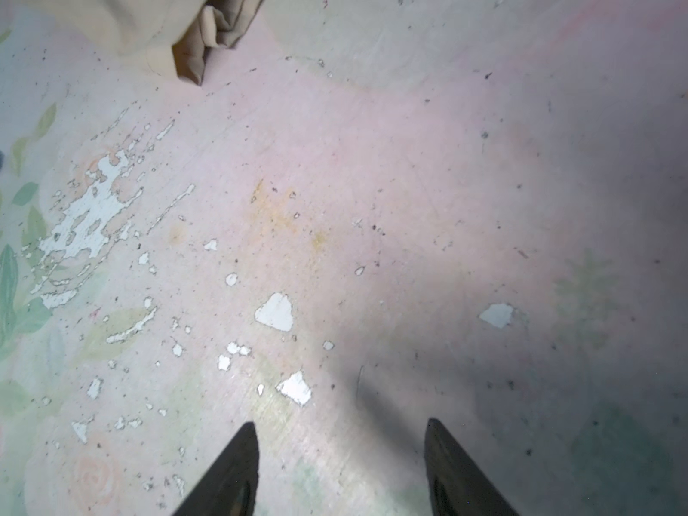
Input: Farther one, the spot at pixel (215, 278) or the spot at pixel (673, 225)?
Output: The spot at pixel (215, 278) lies farther out.
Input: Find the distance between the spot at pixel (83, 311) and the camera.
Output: Maybe 0.180 m.
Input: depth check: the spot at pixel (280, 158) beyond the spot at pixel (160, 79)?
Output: No.
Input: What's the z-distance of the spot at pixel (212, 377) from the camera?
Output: I'd say 0.148 m.
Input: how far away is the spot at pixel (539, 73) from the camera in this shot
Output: 0.130 m.
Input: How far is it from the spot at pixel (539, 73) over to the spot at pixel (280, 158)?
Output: 0.124 m or so.
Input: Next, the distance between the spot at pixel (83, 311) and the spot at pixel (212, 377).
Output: It comes to 0.107 m.
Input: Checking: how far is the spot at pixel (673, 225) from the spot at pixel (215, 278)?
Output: 0.198 m or so.
